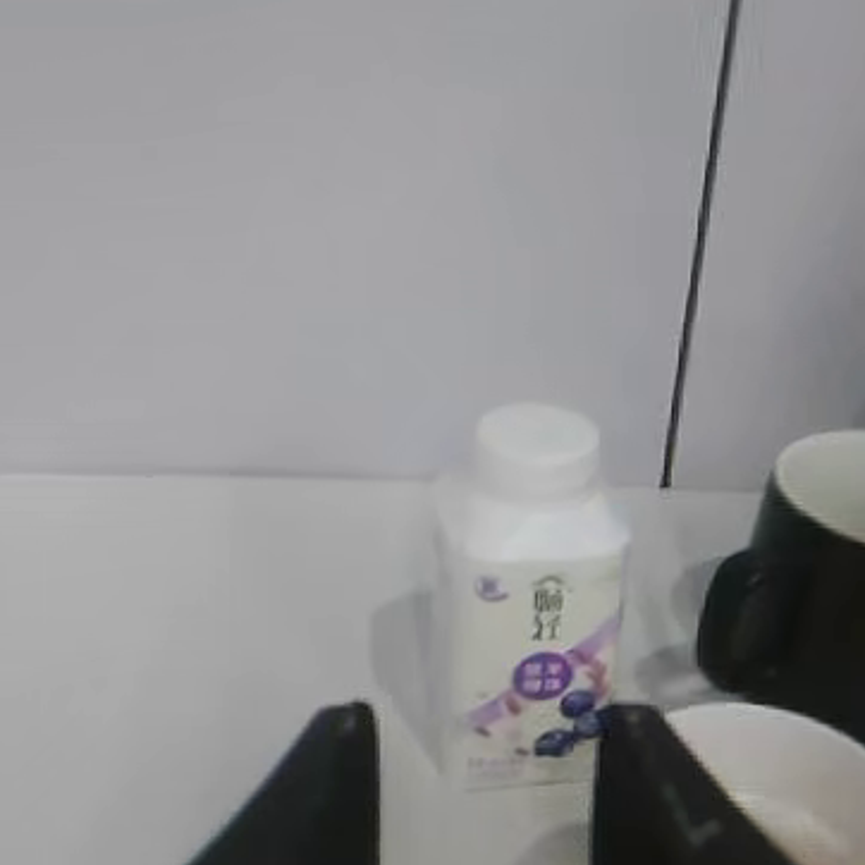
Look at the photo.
**Question:** Which side of the white yoghurt bottle is the cup on in the image, left or right?
**Answer:** Right.

**Question:** Is the width of the white yoghurt bottle over 30 millimeters? Yes or no?
**Answer:** Yes.

